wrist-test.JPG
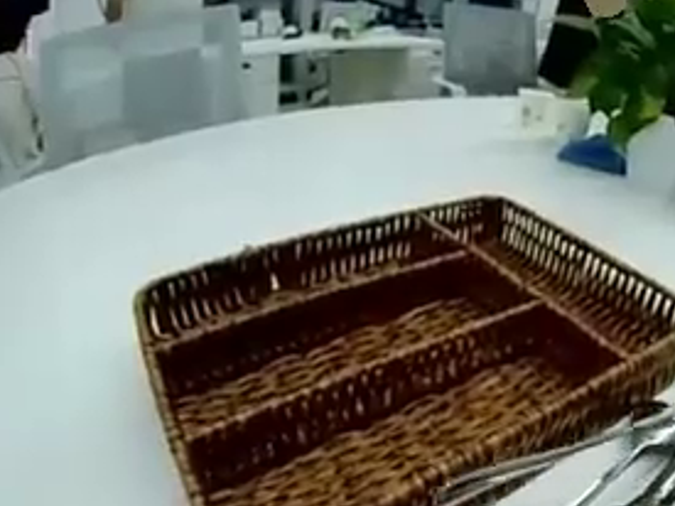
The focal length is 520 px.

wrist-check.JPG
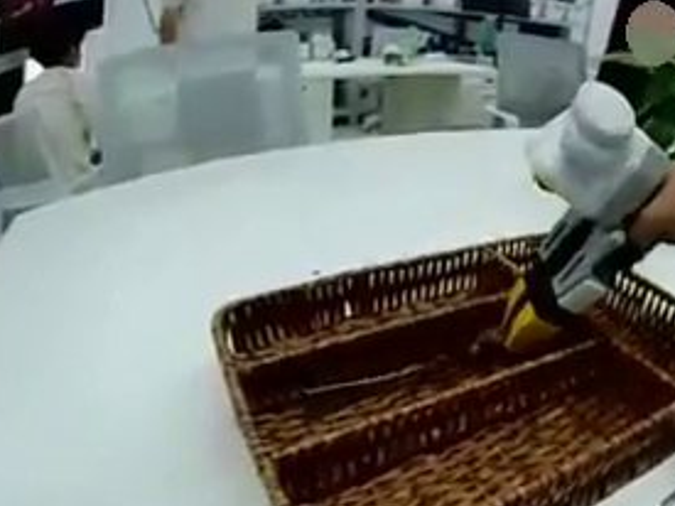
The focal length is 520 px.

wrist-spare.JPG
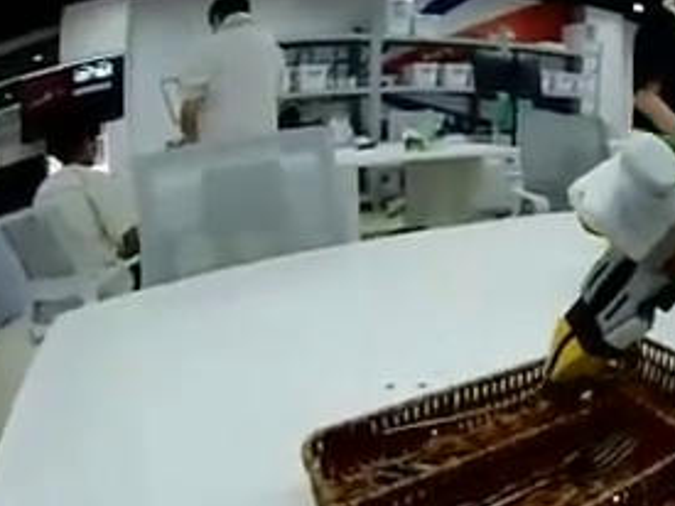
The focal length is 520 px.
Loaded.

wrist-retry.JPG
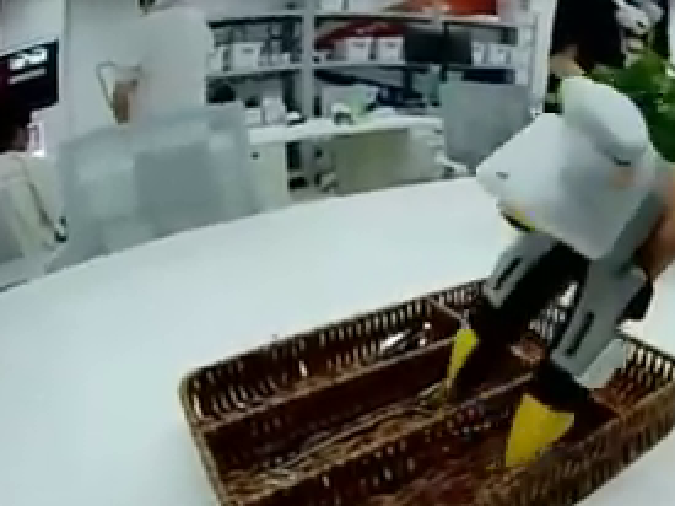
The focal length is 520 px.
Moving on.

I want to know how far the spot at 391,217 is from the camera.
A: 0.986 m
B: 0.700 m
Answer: A
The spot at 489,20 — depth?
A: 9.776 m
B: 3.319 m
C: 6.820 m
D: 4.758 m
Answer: D
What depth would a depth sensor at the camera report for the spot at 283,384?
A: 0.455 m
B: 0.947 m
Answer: A
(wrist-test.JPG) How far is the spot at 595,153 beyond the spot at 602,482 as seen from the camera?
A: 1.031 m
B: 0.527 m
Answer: B
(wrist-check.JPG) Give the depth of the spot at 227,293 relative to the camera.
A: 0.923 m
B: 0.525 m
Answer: B
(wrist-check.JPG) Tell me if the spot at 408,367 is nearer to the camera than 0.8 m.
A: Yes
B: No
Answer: A
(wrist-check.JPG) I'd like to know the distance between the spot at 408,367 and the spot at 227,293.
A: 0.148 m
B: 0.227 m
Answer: B
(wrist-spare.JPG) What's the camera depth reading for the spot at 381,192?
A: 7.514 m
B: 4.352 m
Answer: B
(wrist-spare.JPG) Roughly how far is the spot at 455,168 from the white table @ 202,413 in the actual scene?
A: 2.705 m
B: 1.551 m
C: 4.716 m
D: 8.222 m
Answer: A
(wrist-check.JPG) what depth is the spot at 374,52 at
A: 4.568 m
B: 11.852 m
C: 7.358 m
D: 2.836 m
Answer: A
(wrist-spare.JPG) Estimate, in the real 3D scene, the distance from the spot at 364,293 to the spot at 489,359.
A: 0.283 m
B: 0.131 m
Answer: A
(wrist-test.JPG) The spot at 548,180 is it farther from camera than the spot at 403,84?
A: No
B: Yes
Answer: A
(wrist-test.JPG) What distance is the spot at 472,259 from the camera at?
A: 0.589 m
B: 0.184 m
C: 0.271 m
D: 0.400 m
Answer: D
